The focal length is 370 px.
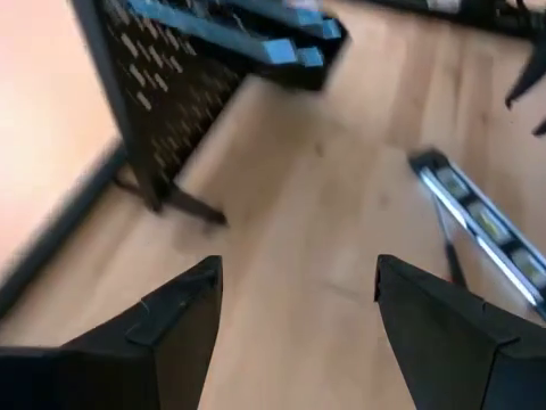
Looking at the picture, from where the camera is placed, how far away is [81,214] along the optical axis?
386 millimetres

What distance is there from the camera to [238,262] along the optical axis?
369mm

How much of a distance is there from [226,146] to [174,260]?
0.16 metres

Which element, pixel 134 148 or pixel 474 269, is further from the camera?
pixel 474 269

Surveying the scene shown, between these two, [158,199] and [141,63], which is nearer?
[141,63]

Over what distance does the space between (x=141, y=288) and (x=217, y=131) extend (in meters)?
0.22

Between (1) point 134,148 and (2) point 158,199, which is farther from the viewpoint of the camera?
(2) point 158,199

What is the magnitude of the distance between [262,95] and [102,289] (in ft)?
1.04

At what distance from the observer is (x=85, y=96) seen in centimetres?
48.9

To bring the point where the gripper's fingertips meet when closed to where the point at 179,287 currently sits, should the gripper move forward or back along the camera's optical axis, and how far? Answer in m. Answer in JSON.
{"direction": "back", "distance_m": 0.029}

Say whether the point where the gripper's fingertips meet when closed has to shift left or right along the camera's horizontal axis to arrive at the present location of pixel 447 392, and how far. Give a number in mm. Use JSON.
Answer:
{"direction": "right", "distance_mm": 25}

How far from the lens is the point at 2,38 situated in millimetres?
554

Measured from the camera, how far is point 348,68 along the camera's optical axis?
0.55m

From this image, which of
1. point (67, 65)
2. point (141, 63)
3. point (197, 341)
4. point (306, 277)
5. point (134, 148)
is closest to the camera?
point (197, 341)

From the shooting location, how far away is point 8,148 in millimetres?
434

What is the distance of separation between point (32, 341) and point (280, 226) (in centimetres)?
25.2

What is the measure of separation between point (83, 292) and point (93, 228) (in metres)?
0.07

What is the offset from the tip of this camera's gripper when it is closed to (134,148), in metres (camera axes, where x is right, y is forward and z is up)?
(-0.125, 0.197, 0.067)

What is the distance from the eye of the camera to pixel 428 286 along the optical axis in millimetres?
83

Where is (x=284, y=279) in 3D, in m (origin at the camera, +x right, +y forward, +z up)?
(0.012, 0.362, -0.073)

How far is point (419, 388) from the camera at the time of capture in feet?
0.27

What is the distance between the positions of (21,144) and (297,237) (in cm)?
35.0

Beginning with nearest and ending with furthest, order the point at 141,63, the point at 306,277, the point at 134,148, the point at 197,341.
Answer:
the point at 197,341, the point at 141,63, the point at 134,148, the point at 306,277

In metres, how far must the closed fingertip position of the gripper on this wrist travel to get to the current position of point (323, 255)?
0.27

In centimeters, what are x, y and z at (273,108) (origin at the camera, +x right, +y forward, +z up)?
(0.1, 49.3, 12.8)

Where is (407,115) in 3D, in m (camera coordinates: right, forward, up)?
(0.182, 0.499, 0.121)

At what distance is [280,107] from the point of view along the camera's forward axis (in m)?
0.49
